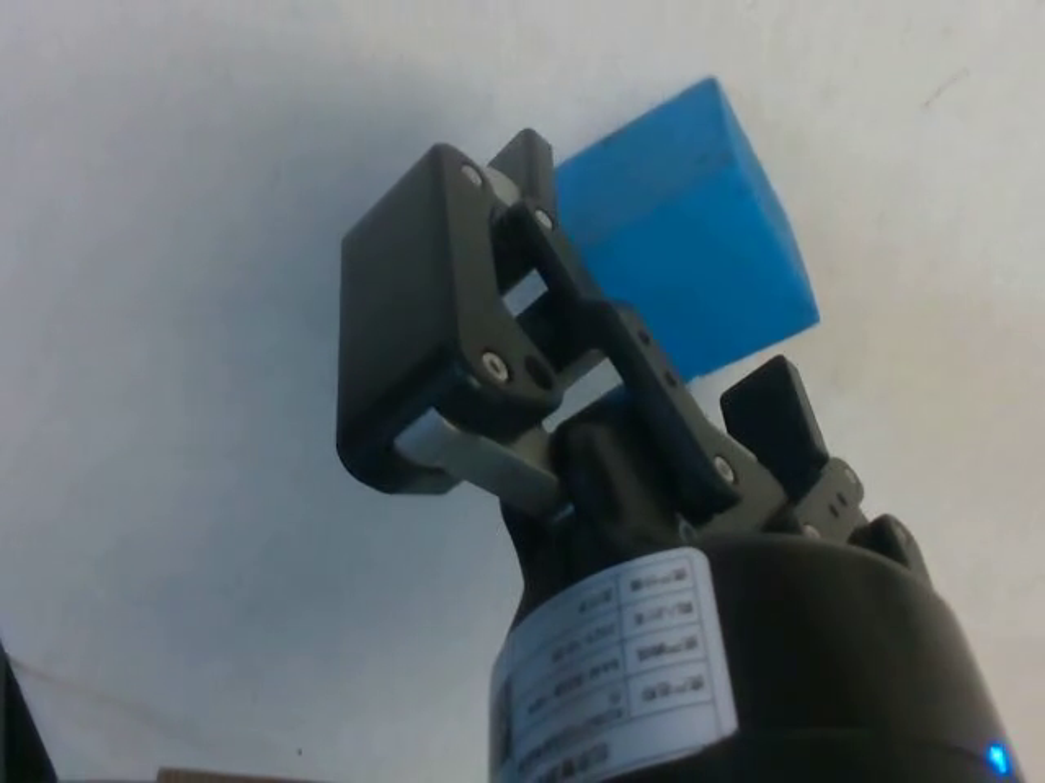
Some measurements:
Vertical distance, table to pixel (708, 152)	40 mm
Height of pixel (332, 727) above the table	0 mm
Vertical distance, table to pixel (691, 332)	53 mm
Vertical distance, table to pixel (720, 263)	53 mm
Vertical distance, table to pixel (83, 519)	0 mm
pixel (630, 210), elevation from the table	47 mm
